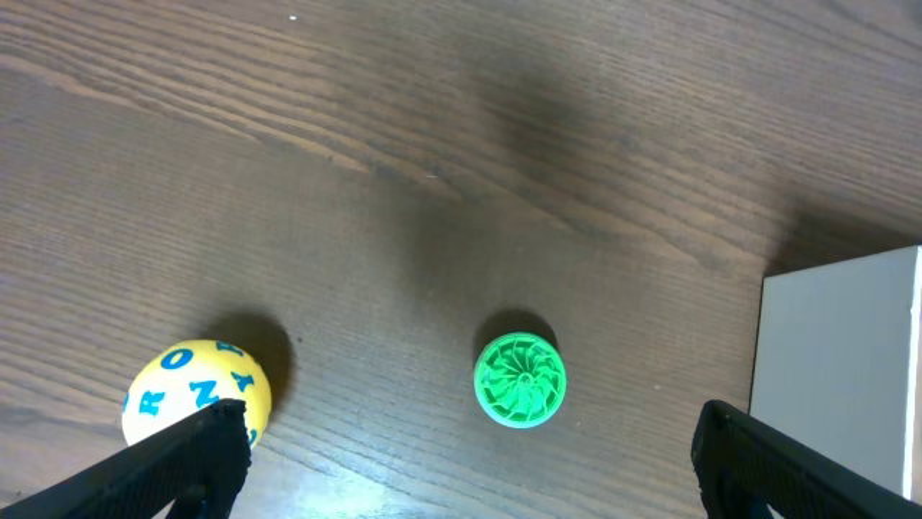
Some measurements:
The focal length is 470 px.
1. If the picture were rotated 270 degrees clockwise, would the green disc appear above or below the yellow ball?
Above.
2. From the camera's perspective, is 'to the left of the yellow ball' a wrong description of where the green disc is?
Yes.
